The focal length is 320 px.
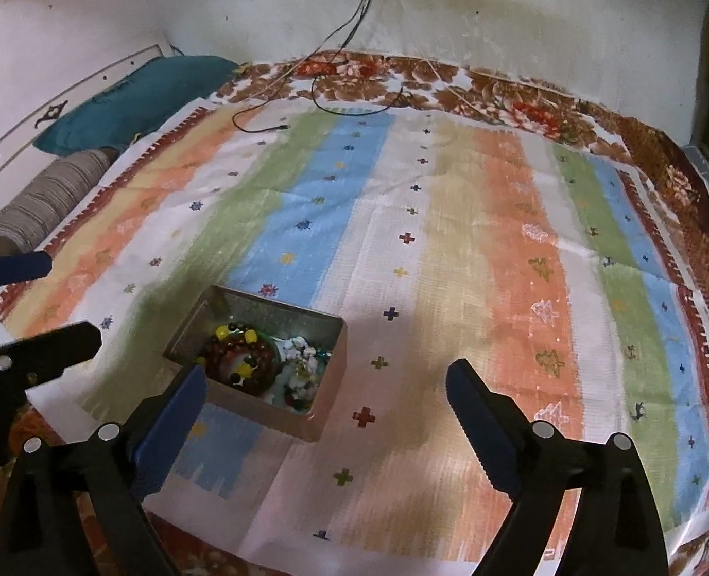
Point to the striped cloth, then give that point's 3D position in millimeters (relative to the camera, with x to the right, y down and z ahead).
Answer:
(435, 254), at (100, -41, 379)

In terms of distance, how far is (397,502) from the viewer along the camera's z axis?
20.7 cm

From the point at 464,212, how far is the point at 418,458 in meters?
0.333

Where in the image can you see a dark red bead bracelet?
(240, 352)

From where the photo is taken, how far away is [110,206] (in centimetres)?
47.7

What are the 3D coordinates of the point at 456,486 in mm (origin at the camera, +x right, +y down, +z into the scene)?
(87, 164, 215)

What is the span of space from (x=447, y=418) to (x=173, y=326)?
30.0 cm

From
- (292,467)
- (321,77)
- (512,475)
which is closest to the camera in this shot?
(512,475)

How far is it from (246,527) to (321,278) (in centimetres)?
27.2

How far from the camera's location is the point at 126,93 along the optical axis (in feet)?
2.019

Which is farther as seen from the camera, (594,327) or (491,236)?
(491,236)

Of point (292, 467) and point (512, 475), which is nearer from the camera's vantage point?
point (512, 475)

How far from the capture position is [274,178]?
496 mm

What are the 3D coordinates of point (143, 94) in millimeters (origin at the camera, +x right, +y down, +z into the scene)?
(-597, -559, 634)

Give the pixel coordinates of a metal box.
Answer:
[332, 358]

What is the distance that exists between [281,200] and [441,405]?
0.358 metres

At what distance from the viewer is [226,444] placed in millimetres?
236

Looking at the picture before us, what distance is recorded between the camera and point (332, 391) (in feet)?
0.837

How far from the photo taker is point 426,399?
26.9cm

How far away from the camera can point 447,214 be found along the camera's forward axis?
0.426 metres
